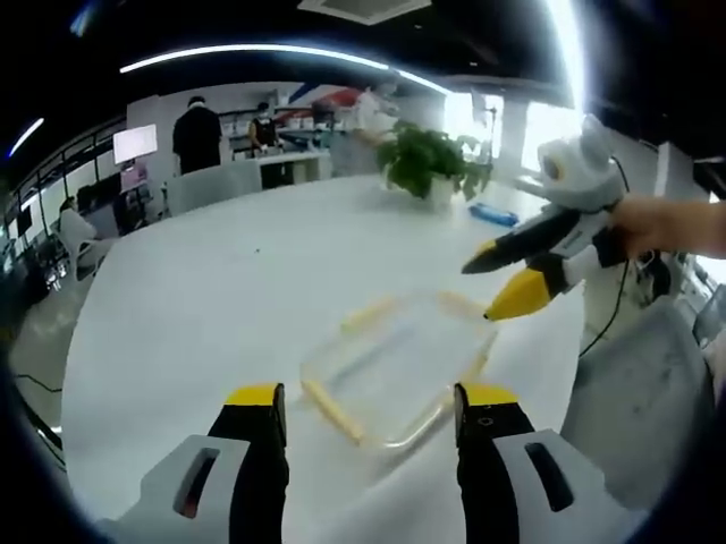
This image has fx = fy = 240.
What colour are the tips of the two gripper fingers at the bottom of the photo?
The tips of those fingers are yellow.
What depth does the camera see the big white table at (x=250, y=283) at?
37.5 cm.
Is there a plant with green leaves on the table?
Yes, a leafy green plant stands on the table.
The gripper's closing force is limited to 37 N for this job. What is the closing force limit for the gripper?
37 N
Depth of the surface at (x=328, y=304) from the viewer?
34.3 cm.
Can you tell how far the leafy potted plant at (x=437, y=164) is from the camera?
64.5 cm.
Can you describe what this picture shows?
A wide-angle view from a gripper shows a white table with a clear container, a potted plant and a second hand-held gripper, with people in an office-like room behind.
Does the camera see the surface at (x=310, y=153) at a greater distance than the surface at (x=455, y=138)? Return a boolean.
True
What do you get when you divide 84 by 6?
Dividing 84 by 6 gives 14.
